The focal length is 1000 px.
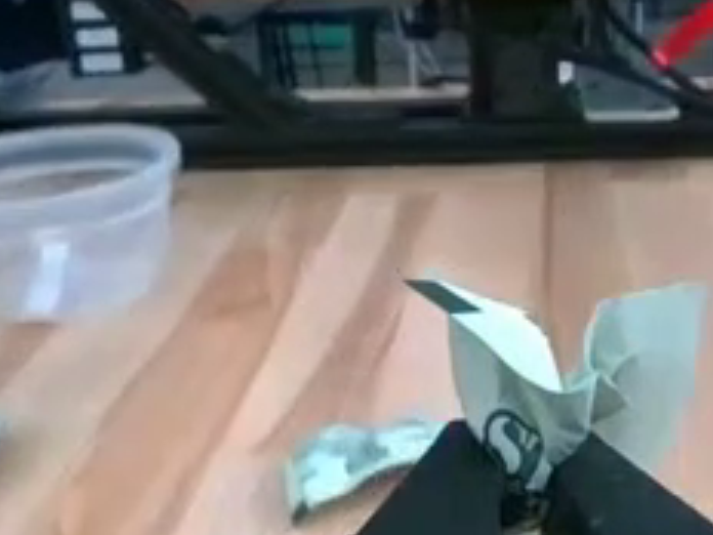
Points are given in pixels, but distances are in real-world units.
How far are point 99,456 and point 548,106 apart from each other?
1.046 feet

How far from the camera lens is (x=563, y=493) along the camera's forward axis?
0.087 meters

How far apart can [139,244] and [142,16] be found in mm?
198

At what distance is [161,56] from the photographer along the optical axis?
557 millimetres

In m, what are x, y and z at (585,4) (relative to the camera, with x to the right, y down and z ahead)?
(0.119, -0.135, 0.509)

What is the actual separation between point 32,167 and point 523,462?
0.382 metres

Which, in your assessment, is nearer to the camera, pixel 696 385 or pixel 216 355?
pixel 696 385

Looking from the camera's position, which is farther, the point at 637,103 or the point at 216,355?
the point at 637,103

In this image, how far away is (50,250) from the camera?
1.267ft

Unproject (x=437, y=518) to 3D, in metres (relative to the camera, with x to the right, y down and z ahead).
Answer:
(0.007, 0.020, 0.079)

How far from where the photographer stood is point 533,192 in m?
0.482

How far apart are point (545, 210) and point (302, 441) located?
0.674ft

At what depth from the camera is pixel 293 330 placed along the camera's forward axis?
1.211ft

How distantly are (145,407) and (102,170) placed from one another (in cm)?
14.5

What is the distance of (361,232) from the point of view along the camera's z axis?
0.455m

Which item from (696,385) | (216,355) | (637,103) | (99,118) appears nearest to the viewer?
(696,385)

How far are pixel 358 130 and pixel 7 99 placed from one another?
23.2 cm

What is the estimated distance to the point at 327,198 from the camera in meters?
0.502

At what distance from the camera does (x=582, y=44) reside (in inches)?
20.93

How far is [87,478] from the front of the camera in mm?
294

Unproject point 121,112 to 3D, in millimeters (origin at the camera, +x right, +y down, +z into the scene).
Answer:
(-132, -88, 587)

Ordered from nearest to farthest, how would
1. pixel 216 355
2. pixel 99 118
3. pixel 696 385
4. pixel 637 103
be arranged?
pixel 696 385
pixel 216 355
pixel 637 103
pixel 99 118
